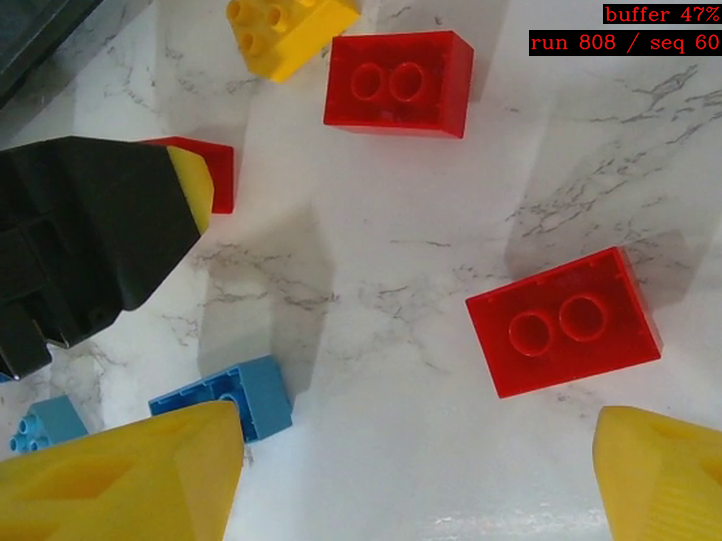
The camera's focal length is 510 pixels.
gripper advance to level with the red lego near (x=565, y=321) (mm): 53
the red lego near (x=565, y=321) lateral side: right
